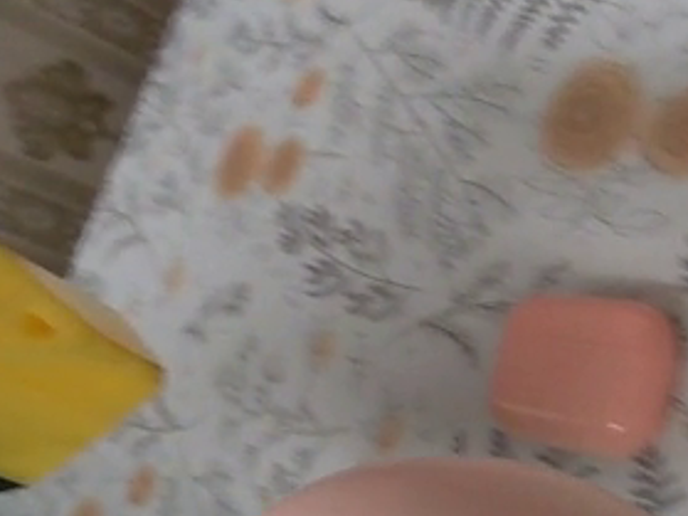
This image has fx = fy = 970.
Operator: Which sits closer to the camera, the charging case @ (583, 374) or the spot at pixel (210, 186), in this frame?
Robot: The charging case @ (583, 374) is in front.
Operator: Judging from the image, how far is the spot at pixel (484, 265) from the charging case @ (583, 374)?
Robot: My estimate is 3.2 in.
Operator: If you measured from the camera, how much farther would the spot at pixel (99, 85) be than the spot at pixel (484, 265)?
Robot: Estimated 13.3 in.
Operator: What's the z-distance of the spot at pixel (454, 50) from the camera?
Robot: It's about 15.2 in away.
